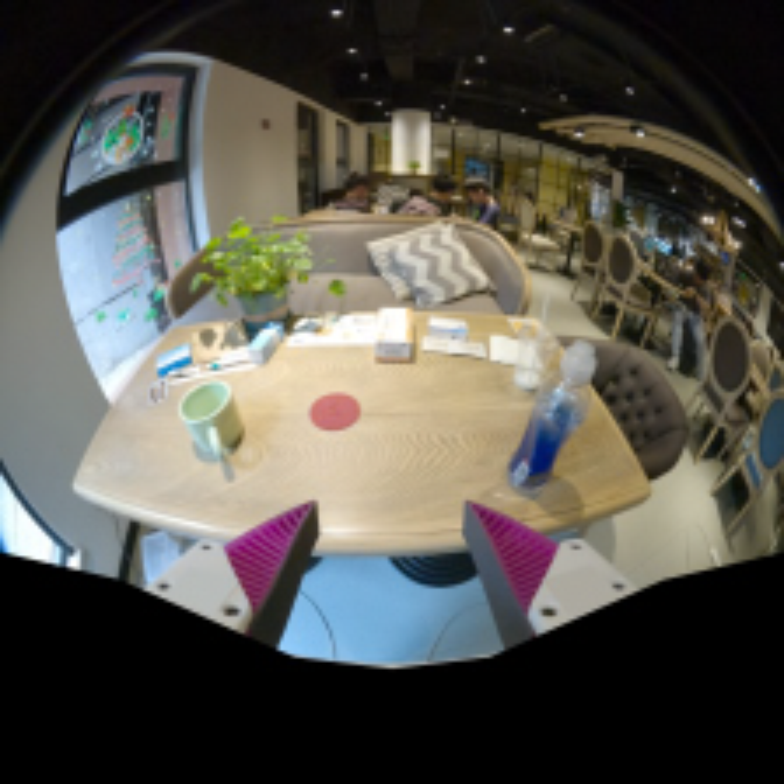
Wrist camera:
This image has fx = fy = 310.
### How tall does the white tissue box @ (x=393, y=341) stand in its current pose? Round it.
0.05 meters

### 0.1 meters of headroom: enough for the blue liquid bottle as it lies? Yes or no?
no

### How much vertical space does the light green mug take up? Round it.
0.08 meters

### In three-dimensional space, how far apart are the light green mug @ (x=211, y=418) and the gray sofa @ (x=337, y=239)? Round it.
1.39 meters

